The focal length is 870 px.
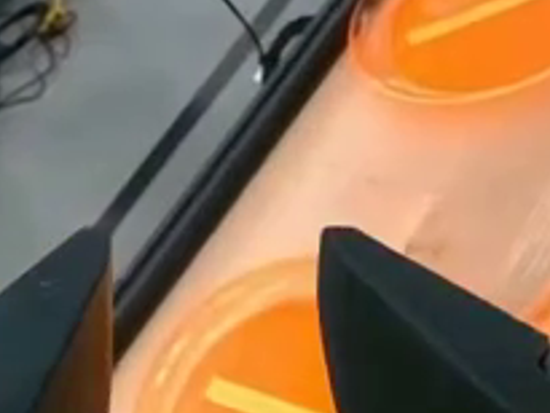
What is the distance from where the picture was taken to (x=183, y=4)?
8.088 feet

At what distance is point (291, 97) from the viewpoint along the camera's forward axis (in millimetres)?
534

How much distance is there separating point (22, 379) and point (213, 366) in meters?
0.383

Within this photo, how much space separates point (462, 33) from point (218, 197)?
0.167m

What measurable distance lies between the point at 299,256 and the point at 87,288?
1.237 ft

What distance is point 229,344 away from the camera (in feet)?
1.465

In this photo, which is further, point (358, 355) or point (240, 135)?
point (240, 135)

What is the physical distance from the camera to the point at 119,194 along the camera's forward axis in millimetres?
2071

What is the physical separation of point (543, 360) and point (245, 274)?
392mm

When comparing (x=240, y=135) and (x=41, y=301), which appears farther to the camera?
(x=240, y=135)

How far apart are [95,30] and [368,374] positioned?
264.8 centimetres

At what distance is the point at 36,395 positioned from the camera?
0.209 ft

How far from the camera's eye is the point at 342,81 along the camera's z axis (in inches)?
21.06

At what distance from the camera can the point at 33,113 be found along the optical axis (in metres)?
2.491

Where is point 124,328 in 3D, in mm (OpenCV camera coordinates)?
(-83, 66, 476)

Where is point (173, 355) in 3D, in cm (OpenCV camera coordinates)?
(-5.5, 7.7, 45.7)

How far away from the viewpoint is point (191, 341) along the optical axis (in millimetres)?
458

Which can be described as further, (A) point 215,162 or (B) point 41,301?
(A) point 215,162

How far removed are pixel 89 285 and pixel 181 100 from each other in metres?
2.130

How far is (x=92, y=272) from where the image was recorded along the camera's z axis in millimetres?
89

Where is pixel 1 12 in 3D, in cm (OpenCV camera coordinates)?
(-95.3, -67.4, 288.3)
